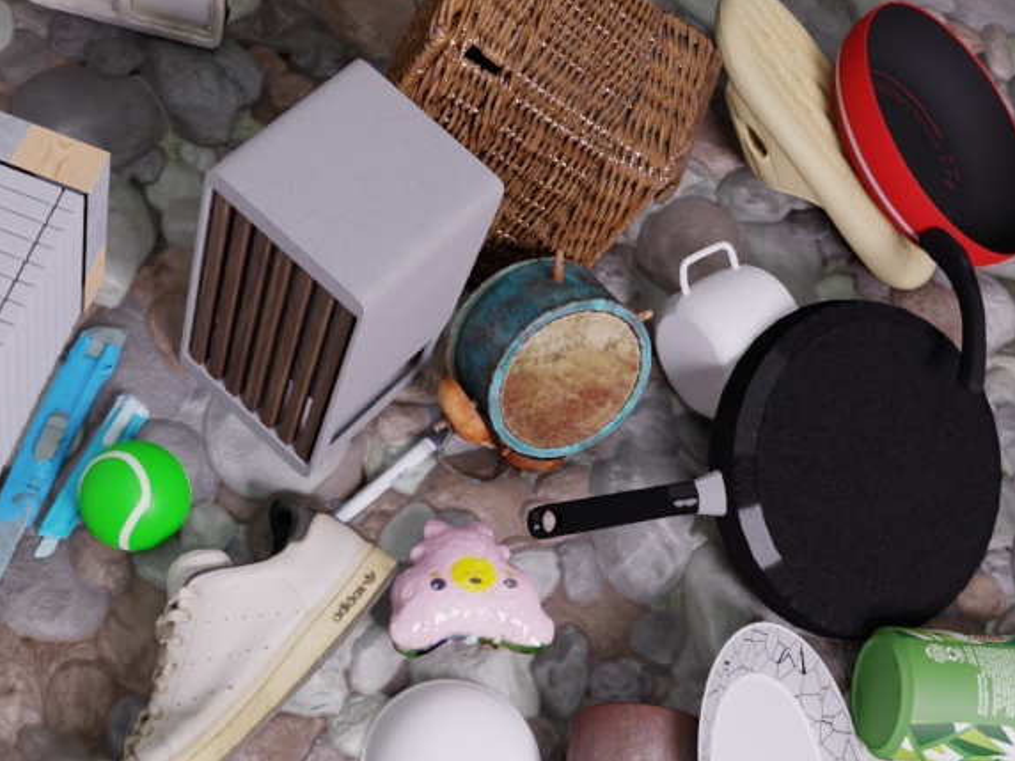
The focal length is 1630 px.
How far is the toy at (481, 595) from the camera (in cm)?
99.7
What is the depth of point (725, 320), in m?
1.06
